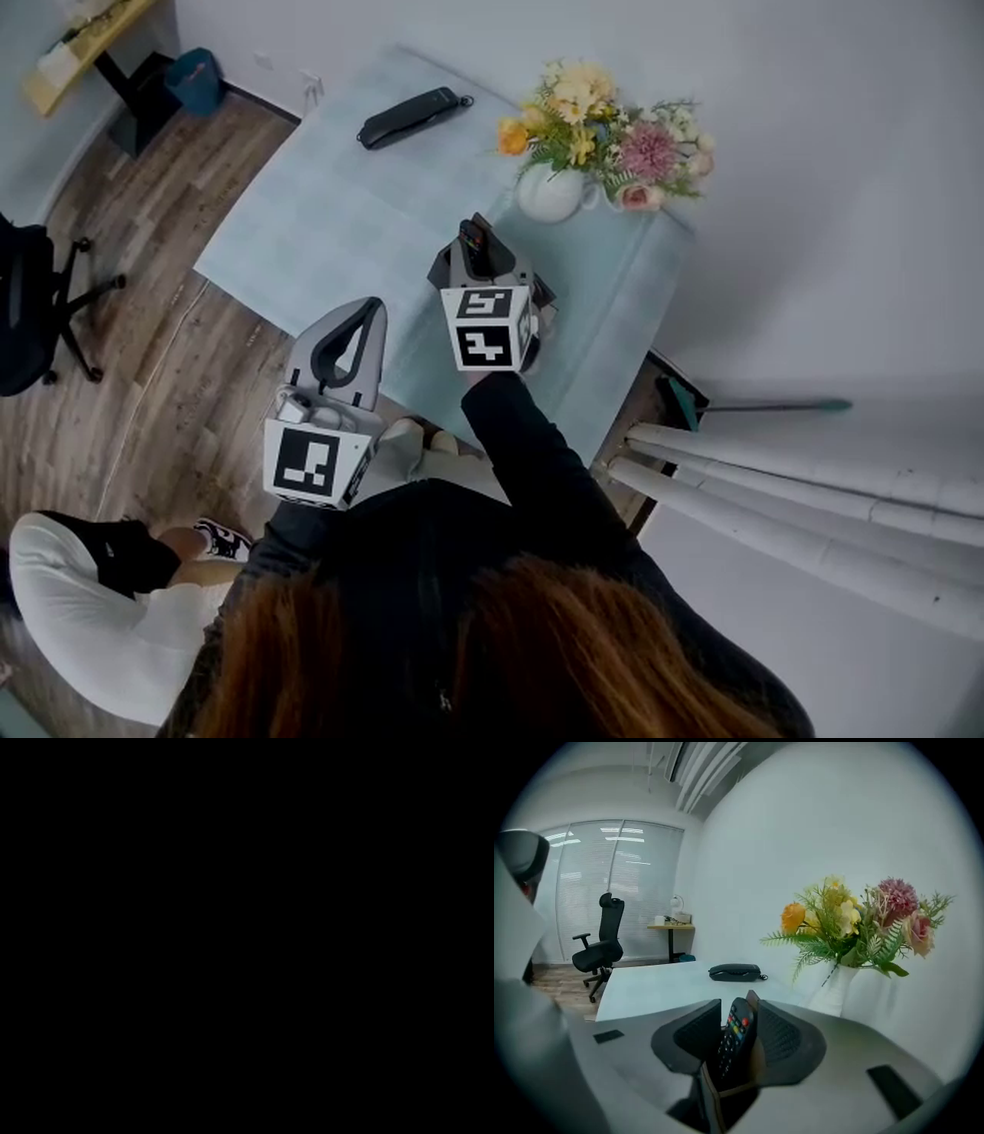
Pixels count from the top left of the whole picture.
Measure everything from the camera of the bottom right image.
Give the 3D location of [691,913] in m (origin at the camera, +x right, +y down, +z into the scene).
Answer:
(-0.727, -0.404, 1.686)

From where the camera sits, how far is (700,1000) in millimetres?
295

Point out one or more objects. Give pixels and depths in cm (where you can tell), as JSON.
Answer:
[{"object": "brown holder", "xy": [756, 1058]}, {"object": "white flower vase", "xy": [835, 990], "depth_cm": 15.7}]

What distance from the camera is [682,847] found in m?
1.499

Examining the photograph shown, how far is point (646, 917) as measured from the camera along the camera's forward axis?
1524mm

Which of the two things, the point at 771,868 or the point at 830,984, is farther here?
the point at 771,868

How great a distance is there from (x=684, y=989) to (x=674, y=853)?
2144 mm

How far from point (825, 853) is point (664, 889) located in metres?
2.042

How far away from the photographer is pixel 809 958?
6.05 inches

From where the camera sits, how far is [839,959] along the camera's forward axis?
13.8 centimetres

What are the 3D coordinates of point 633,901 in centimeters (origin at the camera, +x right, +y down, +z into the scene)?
(-161.5, -59.0, 135.8)

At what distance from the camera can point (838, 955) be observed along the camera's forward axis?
0.137m

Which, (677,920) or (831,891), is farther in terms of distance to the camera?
(677,920)

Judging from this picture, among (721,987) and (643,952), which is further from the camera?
(643,952)

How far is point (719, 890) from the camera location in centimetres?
94.3

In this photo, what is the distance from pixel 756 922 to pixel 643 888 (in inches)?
74.46

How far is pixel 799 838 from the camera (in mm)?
362

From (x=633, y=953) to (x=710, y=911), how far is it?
5.245ft
